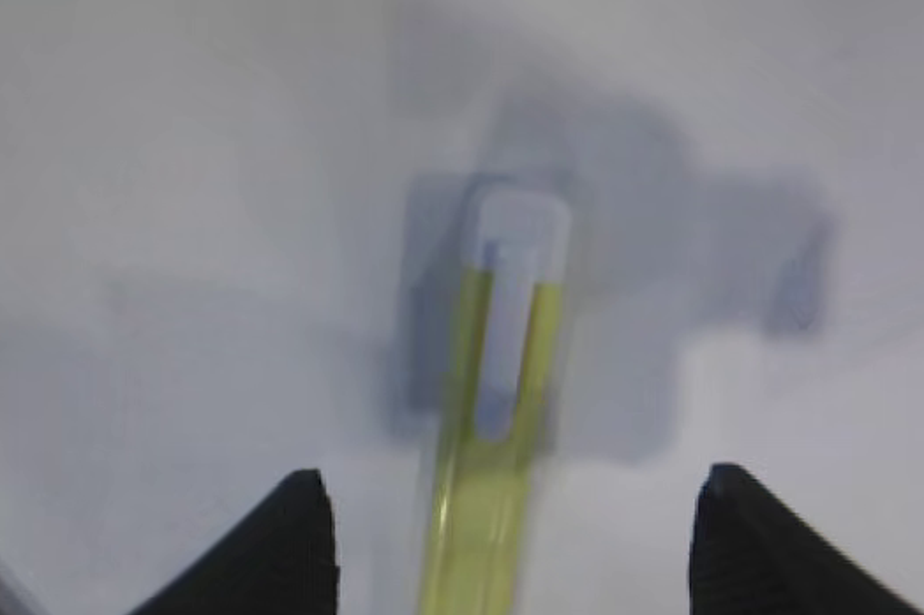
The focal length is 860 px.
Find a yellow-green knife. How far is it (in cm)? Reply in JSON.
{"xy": [515, 254], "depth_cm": 12.2}
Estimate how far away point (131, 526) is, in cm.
14.6
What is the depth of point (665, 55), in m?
0.123
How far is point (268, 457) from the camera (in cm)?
14.2
